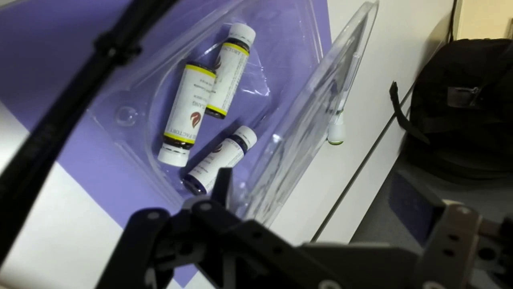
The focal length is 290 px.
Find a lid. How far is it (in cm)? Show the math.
Pixel: (173, 155)
Edges: (159, 151), (188, 160)
Size in the image = sqrt((188 - 159)**2 + (160 - 151)**2) = 30 px
Physical size ~ 2.3 cm
Depth = focal length * physical size / size in the image = 290 * 2.3 / 30 = 22.2 cm
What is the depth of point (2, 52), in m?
0.155
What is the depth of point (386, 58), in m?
0.559
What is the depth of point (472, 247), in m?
0.088
